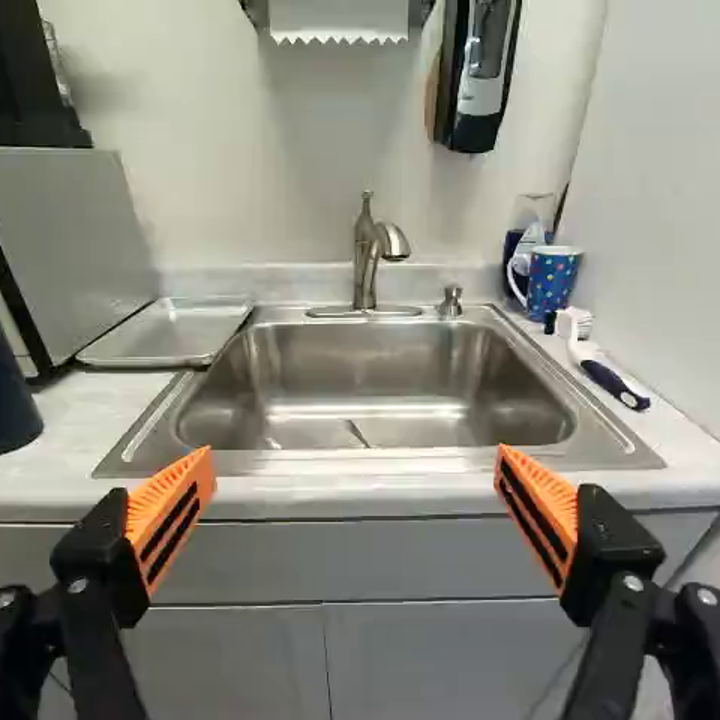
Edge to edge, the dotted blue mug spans 7.7 cm.
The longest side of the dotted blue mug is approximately 14.6 cm.
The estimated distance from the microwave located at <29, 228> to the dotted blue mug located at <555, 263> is 84.5 cm.
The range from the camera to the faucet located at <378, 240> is 58.9 cm.
